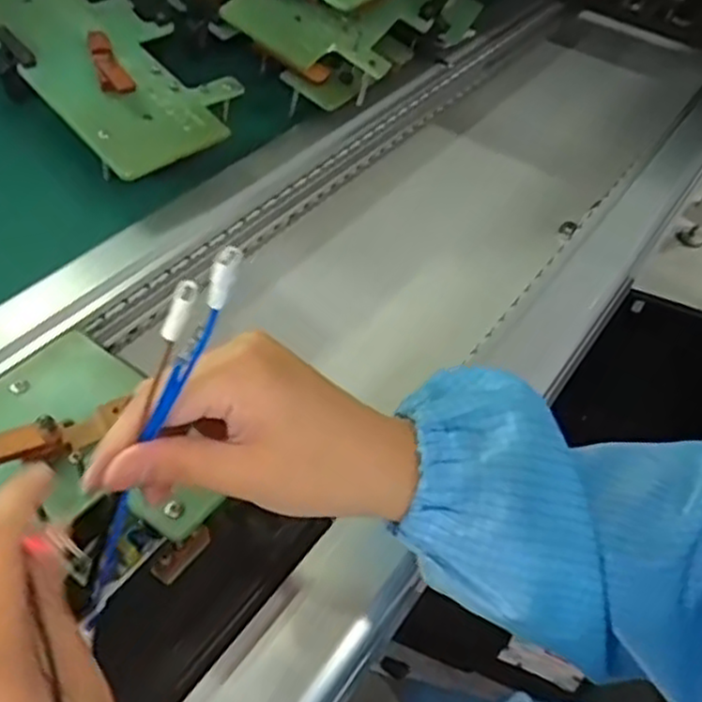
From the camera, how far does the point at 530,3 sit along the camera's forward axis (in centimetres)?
99.0

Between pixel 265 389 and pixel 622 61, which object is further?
pixel 622 61

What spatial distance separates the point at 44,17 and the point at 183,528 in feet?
1.421

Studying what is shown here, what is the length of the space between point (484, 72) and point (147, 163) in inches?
16.80

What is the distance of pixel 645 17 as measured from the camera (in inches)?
34.68

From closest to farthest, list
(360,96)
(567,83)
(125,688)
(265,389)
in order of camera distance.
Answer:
(265,389) → (125,688) → (360,96) → (567,83)

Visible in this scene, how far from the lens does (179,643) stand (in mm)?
350

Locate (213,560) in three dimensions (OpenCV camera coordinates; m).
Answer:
(-0.067, 0.102, 0.367)

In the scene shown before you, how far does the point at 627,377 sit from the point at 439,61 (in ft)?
2.596

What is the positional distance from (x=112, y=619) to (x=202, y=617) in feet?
0.135

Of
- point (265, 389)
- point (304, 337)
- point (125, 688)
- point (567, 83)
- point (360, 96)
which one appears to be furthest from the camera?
point (567, 83)

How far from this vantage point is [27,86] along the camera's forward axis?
530 mm

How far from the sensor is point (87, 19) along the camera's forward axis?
22.12 inches

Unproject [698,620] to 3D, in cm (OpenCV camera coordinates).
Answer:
(16.2, 12.6, 35.0)

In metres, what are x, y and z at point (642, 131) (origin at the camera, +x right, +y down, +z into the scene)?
(0.469, -0.353, 1.159)

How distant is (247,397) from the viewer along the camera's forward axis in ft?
0.934

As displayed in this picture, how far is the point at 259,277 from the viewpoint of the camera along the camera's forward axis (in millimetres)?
653

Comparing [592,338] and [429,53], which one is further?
[429,53]

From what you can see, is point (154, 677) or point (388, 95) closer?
point (154, 677)

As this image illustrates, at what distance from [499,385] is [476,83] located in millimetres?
548

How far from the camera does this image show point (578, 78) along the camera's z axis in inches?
41.97

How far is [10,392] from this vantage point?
1.224 feet

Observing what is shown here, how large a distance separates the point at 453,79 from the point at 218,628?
58.1cm
